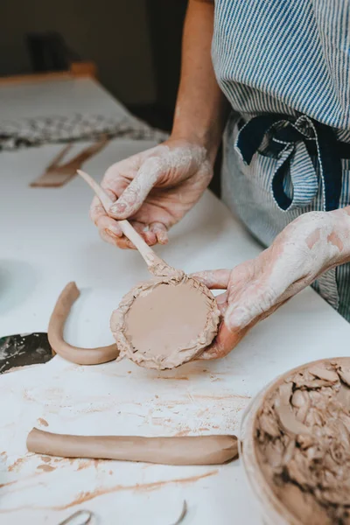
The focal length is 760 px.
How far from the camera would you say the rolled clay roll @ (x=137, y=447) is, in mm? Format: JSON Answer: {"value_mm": 627}
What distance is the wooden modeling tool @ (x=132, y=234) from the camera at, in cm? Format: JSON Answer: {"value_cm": 79.4}
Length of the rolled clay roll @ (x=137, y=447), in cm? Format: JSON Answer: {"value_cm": 17.2}
